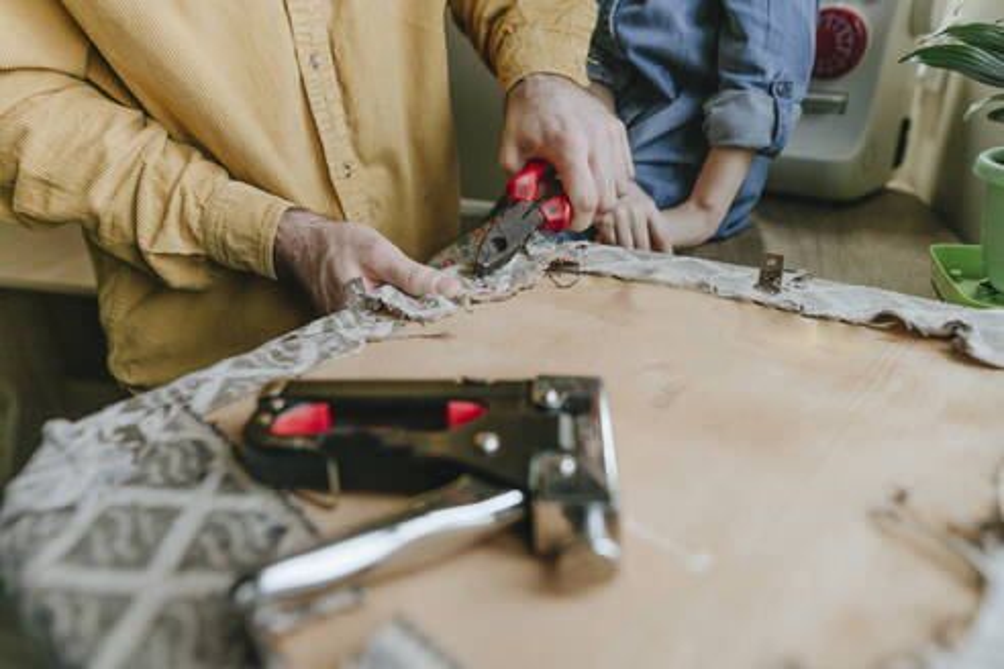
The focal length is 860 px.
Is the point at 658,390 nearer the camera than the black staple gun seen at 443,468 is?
no

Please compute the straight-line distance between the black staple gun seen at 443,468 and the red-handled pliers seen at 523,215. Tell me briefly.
29.0 centimeters

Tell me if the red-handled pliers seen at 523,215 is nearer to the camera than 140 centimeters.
yes

